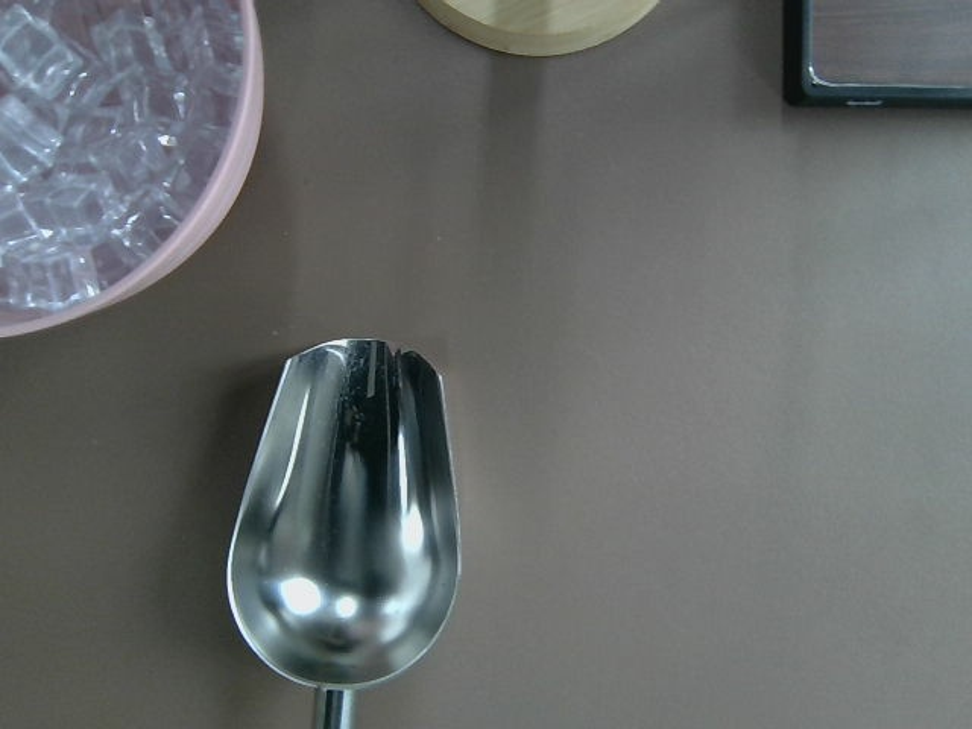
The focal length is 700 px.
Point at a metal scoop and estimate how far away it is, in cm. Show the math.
Position in the image: (342, 573)
Endpoints: (234, 534), (457, 534)
Apparent size = 457 - 234 = 223 px
Actual size: about 9.5 cm
Depth = focal length * actual size / apparent size = 700 * 9.5 / 223 = 29.8 cm
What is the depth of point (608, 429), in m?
0.337
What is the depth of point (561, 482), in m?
0.337
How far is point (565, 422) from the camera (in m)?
0.336
